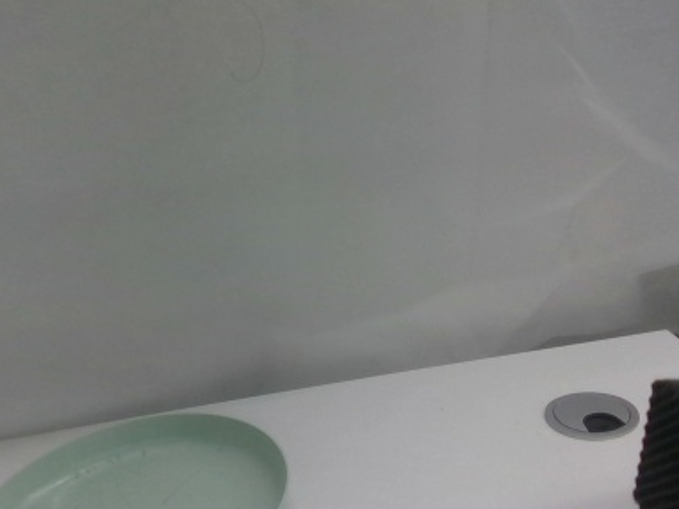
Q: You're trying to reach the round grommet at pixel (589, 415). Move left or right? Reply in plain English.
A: Right!
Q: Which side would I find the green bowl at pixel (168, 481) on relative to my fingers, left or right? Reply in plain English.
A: Left, no doubt.
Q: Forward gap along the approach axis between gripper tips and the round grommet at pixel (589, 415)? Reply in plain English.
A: 0.342 meters ahead.
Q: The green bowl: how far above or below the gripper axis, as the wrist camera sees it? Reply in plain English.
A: Estimate: 0.249 meters down.
